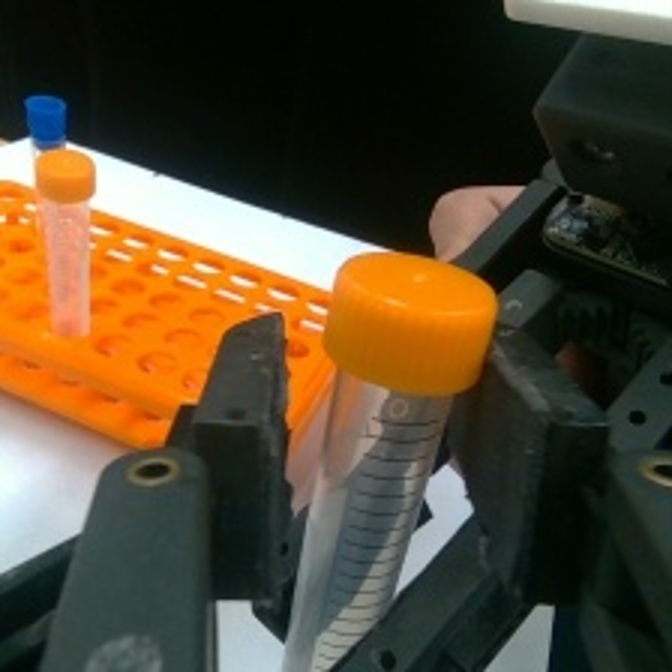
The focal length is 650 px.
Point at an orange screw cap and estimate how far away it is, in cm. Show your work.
Pixel: (412, 322)
Edges: (330, 304), (487, 343)
Apparent size = √((487 − 330)² + (343 − 304)²) = 162 px
Actual size ≈ 2.1 cm
Depth = focal length × actual size ÷ apparent size = 650 × 2.1 ÷ 162 = 8.4 cm
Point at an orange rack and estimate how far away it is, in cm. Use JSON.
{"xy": [115, 379], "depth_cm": 27.3}
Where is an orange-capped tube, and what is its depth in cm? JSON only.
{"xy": [67, 169], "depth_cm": 23.2}
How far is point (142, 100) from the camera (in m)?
1.261
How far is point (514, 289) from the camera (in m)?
0.137
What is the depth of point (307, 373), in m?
0.293
